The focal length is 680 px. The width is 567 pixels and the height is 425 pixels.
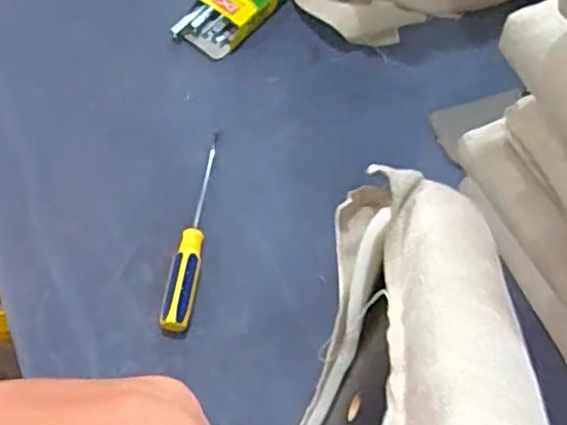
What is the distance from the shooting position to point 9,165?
2.566ft

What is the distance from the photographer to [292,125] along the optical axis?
82.6cm

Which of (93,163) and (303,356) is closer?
(303,356)

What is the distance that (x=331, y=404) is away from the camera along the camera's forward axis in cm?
53.2

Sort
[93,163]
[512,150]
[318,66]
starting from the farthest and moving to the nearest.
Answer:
[318,66] > [93,163] > [512,150]

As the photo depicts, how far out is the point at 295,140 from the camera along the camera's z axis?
818 mm

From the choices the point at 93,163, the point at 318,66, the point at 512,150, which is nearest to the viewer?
the point at 512,150

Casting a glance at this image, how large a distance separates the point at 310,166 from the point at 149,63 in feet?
0.80

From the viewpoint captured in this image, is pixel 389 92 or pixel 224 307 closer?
pixel 224 307

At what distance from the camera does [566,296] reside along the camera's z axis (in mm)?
669

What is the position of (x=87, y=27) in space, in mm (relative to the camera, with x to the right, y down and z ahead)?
(-257, -244, 860)

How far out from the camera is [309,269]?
0.74 metres

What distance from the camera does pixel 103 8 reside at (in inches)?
34.30

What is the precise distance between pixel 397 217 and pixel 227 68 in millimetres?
453

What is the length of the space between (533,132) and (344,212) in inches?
10.36

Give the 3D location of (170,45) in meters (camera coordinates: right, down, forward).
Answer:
(-0.146, -0.216, 0.855)

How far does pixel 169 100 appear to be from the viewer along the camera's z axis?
32.24 inches

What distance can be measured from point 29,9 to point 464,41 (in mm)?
576

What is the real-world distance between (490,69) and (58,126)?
1.770 feet

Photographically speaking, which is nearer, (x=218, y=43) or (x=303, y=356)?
(x=303, y=356)

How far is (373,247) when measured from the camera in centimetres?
47.3

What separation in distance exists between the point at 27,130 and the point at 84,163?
0.278 feet

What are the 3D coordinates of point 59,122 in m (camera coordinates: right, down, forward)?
(-0.273, -0.110, 0.799)
